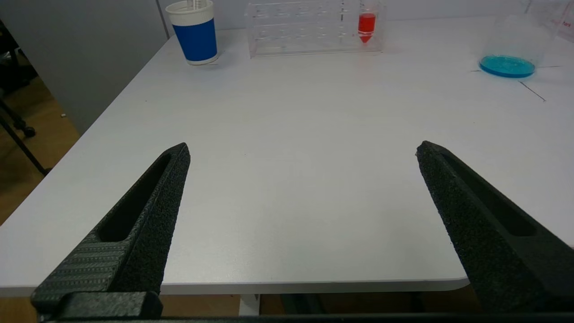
### Give me the depth of the surface at column 527, row 102. Measure in m.
In camera coordinates, the surface at column 527, row 102 has a depth of 0.383 metres.

### Compute the depth of the red tube at column 367, row 24 in camera coordinates. Measure in m.
The red tube at column 367, row 24 has a depth from the camera of 0.500 metres.

### In this picture, how far from the camera is the surface at column 545, row 156? Measure in m.
The camera sees the surface at column 545, row 156 at a depth of 0.305 metres.

### What's the distance to the surface at column 25, row 205 from the camera position? Measure in m.
From where the picture was taken, the surface at column 25, row 205 is about 0.303 metres away.

### What's the z-distance of the surface at column 506, row 159 from the camera? Measure in m.
Measured from the camera, the surface at column 506, row 159 is 0.307 metres away.

### Give an estimate of the distance between the red tube at column 367, row 24 and the surface at column 545, row 156. Measure in m.
Measured point to point, the red tube at column 367, row 24 and the surface at column 545, row 156 are 0.330 metres apart.

